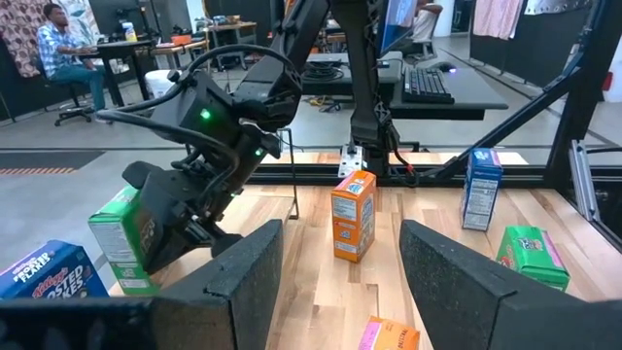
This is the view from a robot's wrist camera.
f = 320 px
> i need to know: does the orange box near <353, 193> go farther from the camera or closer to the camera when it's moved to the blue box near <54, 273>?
closer
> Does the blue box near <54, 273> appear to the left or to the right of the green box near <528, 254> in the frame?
left
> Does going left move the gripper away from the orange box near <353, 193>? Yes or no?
yes
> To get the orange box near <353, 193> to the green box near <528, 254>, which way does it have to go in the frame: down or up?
down
